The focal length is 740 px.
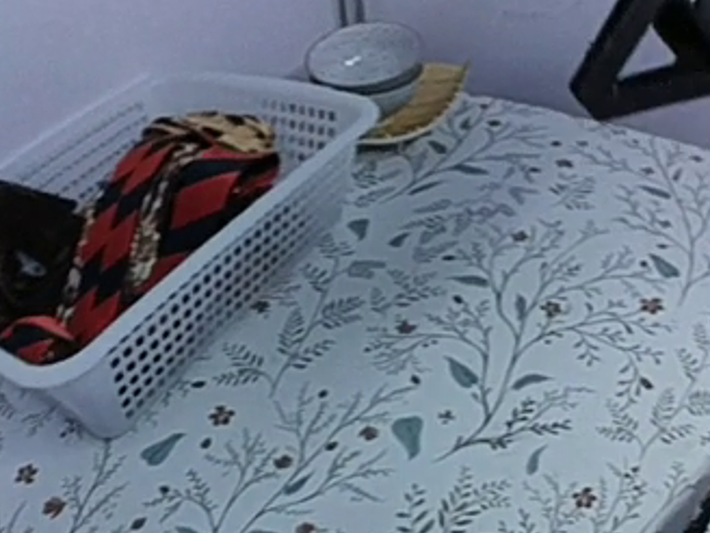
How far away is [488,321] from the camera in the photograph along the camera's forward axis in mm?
514

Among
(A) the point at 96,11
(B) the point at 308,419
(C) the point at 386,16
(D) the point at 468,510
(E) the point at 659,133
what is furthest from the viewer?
(C) the point at 386,16

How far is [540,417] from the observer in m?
0.442

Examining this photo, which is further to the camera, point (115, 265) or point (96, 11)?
point (96, 11)

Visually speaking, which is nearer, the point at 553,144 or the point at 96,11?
the point at 96,11

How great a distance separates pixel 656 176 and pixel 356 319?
0.326 meters

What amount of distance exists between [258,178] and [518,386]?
0.239 m

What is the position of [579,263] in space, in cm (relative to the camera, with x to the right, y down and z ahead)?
(17.4, -0.4, 55.7)

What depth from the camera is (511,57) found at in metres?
0.826

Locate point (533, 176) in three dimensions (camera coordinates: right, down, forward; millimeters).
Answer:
(162, -84, 661)

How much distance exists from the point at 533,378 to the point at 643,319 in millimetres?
101

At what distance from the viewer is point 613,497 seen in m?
0.388

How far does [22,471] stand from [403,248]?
33.6 centimetres

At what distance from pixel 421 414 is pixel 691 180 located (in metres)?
0.369

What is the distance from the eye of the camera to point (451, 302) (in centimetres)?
53.7

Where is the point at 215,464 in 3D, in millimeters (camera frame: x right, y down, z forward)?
(-88, 121, 443)

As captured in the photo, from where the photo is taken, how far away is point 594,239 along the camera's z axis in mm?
579

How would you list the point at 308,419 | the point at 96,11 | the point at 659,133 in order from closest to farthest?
the point at 308,419, the point at 96,11, the point at 659,133

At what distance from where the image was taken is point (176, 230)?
0.505m

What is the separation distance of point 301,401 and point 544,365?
0.534 feet

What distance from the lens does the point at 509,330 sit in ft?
1.662

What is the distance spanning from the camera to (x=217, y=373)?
50.7cm

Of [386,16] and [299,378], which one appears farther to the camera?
[386,16]
